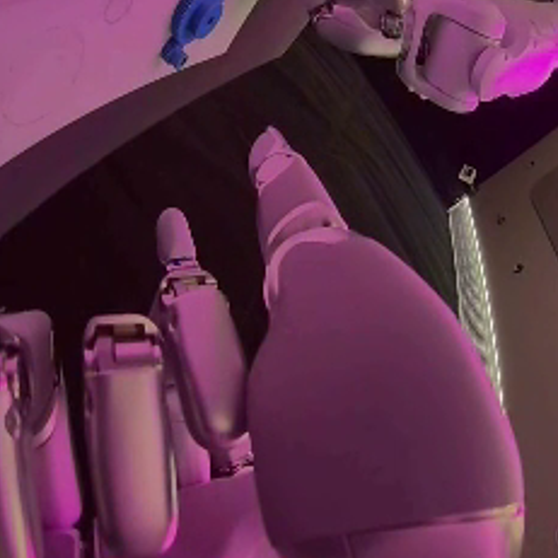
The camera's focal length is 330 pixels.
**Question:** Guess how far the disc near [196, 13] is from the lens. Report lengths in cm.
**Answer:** 24.2

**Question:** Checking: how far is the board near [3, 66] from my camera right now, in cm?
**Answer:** 11.8

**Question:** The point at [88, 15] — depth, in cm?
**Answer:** 15.2

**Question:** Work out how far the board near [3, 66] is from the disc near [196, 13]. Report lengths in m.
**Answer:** 0.173

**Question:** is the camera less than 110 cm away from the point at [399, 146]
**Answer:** nope

